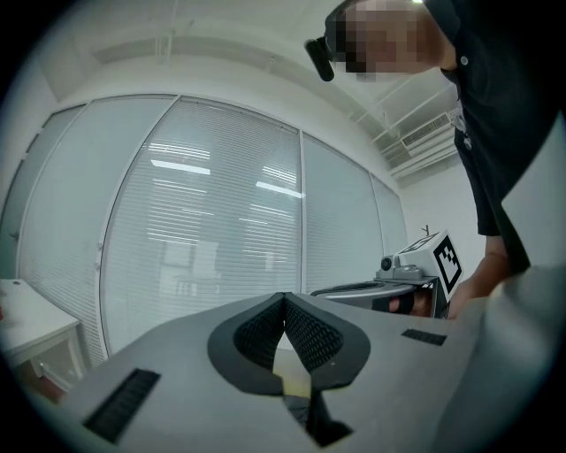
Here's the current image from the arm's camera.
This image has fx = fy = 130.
quick check: pixel 380,196 or pixel 181,131 closer to cam?
A) pixel 181,131
B) pixel 380,196
A)
From this vantage point, how far off is pixel 202,157?
A) 30.9cm
B) 66.9cm
C) 144.6cm
D) 312.9cm
B)
what is distance of pixel 293,295 to the camera
A) 9.9cm
B) 45.8cm
C) 21.3cm
D) 98.3cm
A)
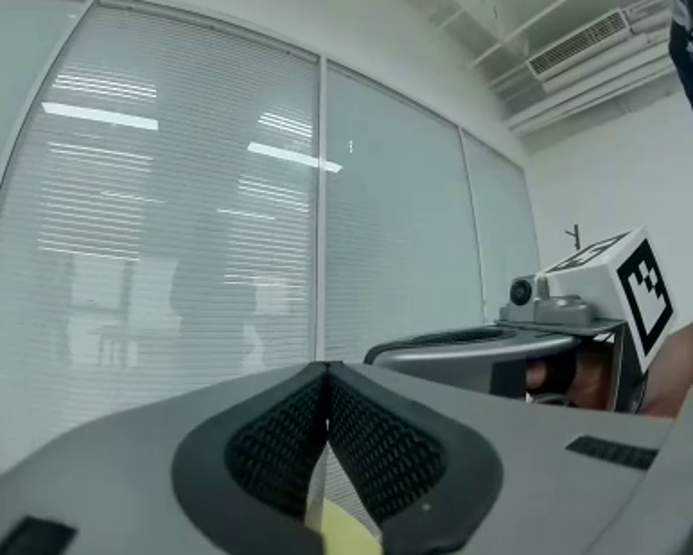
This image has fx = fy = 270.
quick check: pixel 237,36 or pixel 562,178 closer to cam?
A) pixel 237,36
B) pixel 562,178
A)
From this vantage point, how far off is pixel 302,87?
A) 100.5cm
B) 182.5cm
C) 331.5cm
D) 55.3cm
A)
what is distance of pixel 537,158 to the camera
A) 226.5cm
B) 340.0cm
C) 100.5cm
D) 150.9cm
A)
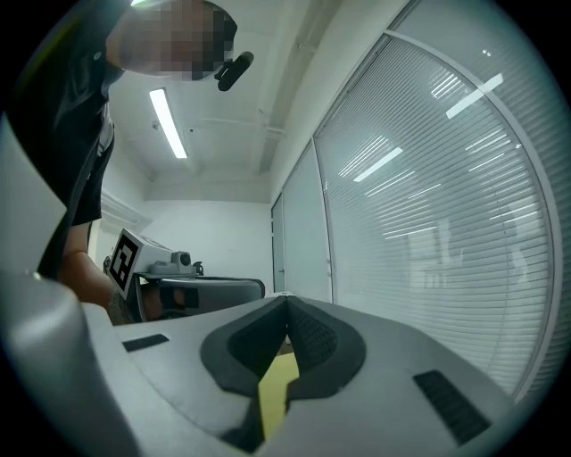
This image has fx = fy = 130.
quick check: pixel 274,188 or pixel 280,256 closer to cam?
A) pixel 280,256
B) pixel 274,188
A)
From this vantage point, how far off is pixel 377,250?
A) 13.2cm
B) 60.0cm
C) 28.2cm
D) 6.2cm
B)
what is distance of pixel 181,218 to the camera
A) 250.0cm
B) 116.0cm
A)
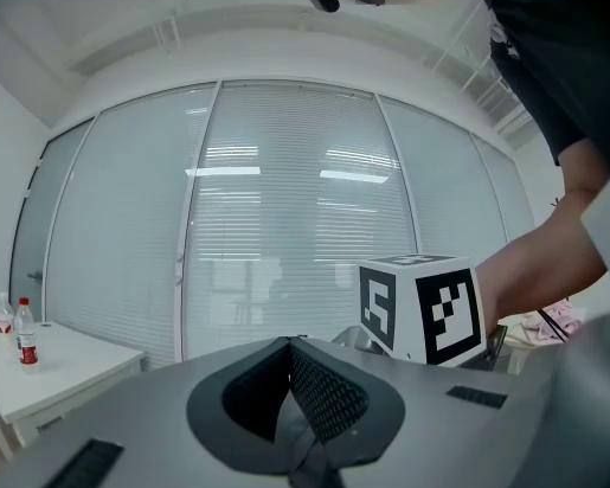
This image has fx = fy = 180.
quick check: pixel 323,314 or pixel 378,92 closer to cam?
A) pixel 378,92
B) pixel 323,314
B)
From this vantage point, how far off is pixel 301,297?
A) 71.8cm
B) 154.8cm
A)
what is distance of pixel 165,275 to the camera
A) 62.2cm
B) 31.4cm
A)
